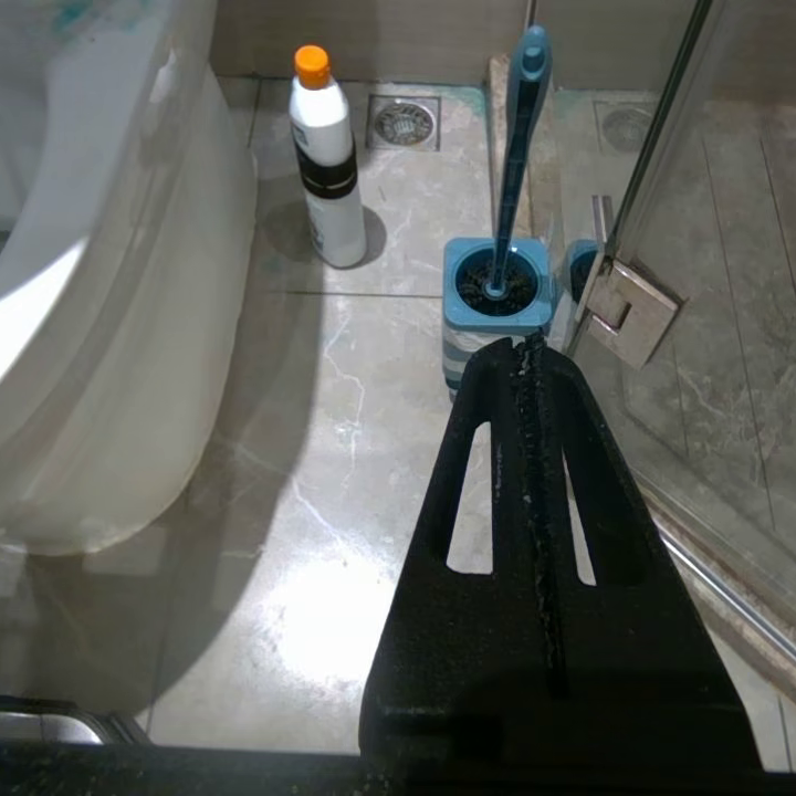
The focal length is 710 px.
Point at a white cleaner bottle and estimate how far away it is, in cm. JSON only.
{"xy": [321, 125], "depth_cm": 65.7}
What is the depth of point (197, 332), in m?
0.689
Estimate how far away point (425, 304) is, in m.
0.829
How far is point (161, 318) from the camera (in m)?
0.593
